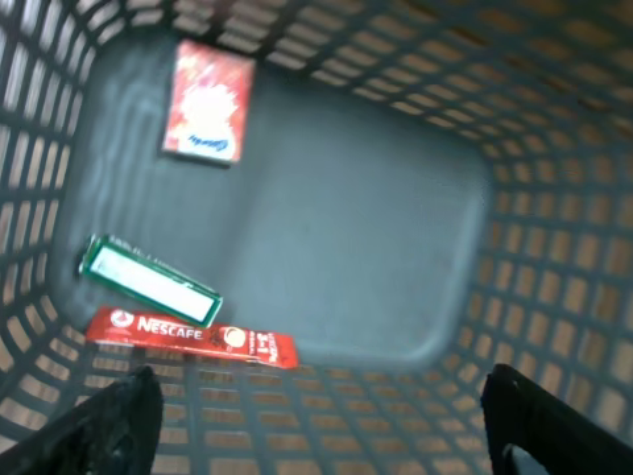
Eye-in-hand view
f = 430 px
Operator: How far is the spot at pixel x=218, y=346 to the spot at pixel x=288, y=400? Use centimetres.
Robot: About 6.8 centimetres.
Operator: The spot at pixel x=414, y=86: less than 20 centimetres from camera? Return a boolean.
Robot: false
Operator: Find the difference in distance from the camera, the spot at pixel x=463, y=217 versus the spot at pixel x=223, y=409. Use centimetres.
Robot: That's about 14.3 centimetres.
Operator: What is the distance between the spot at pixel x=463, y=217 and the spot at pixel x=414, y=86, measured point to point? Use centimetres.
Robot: Looks like 15.4 centimetres.
